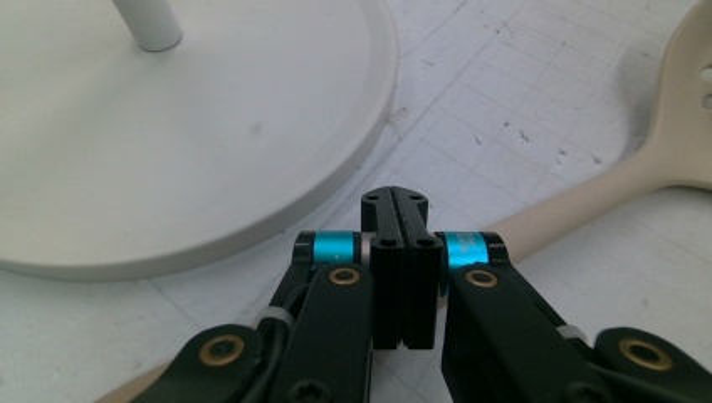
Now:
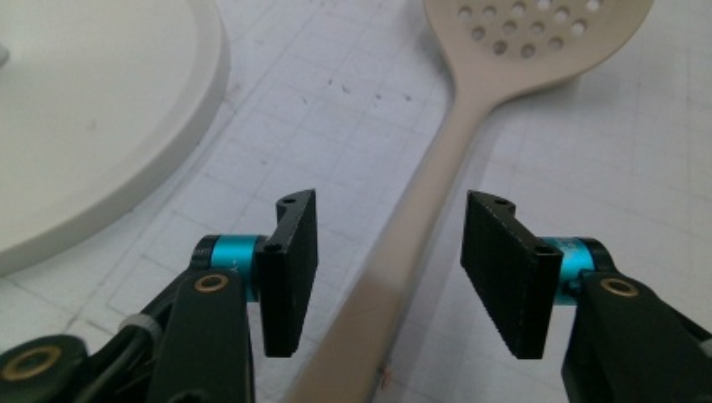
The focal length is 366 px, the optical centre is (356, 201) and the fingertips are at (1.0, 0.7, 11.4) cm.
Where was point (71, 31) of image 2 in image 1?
[243, 19]
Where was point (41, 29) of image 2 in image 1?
[214, 13]
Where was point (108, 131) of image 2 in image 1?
[273, 138]
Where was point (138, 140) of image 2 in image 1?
[304, 154]
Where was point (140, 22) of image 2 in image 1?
[312, 21]
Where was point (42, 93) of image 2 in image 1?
[210, 82]
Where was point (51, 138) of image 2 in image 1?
[214, 135]
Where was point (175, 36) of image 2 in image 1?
[347, 41]
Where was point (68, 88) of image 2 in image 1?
[235, 81]
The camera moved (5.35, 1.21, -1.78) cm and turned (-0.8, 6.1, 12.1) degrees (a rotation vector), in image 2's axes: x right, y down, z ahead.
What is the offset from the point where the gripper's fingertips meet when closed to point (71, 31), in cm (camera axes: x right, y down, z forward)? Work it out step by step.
Match in image 1: (243, 19)
Lens distortion: small
Corrected for the turn = (243, 19) rotated by (0.8, -6.1, -12.1) degrees = (159, 38)
Shift in x = 159 - 71 = 88 px
Pixels from centre = 159 - 356 = -197 px
Depth = (focal length * move right - pixels from centre * move ahead) / shift = (366 * 5.35 - (-197) * (-1.78)) / 88 = (1958.1 - 350.66) / 88 = 1607.44 / 88 = 18.3 cm
Right of the camera ~ -14.4 cm
Down from the camera ~ -8.6 cm
Offset = (right, down, depth) - fingertips = (-14.4, -8.6, 18.3) - (1.0, 0.7, 11.4) = (-15.4, -9.3, 6.9) cm
Between the fingers? no
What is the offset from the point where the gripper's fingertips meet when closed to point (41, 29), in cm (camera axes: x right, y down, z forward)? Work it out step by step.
Match in image 1: (214, 13)
Lens distortion: small
Corrected for the turn = (214, 13) rotated by (0.8, -6.1, -12.1) degrees = (126, 36)
Shift in x = 126 - 41 = 85 px
Pixels from centre = 126 - 356 = -230 px
Depth = (focal length * move right - pixels from centre * move ahead) / shift = (366 * 5.35 - (-230) * (-1.78)) / 85 = (1958.1 - 409.4) / 85 = 1548.7 / 85 = 18.2 cm
Right of the camera ~ -15.8 cm
Down from the camera ~ -8.7 cm
Offset = (right, down, depth) - fingertips = (-15.8, -8.7, 18.2) - (1.0, 0.7, 11.4) = (-16.8, -9.4, 6.8) cm
Between the fingers? no
